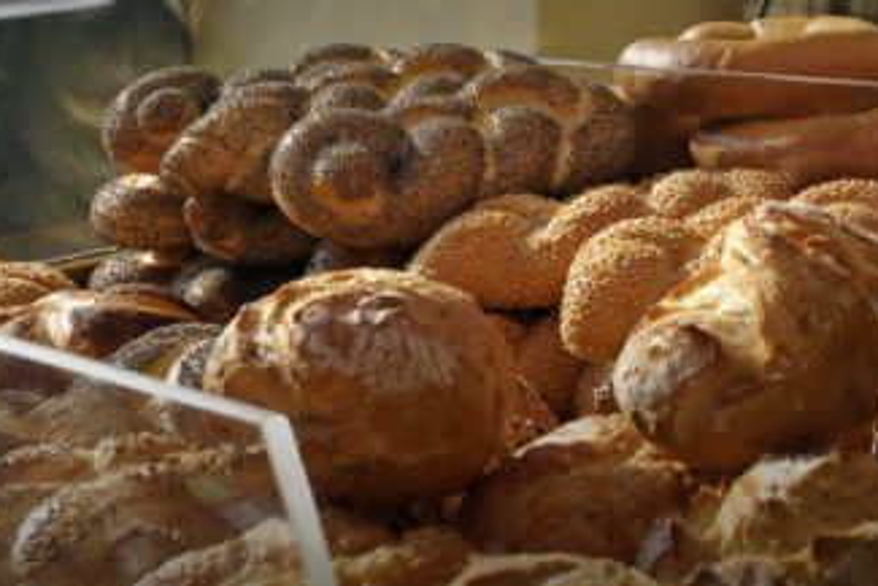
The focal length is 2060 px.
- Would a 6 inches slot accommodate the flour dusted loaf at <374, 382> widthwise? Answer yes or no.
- yes
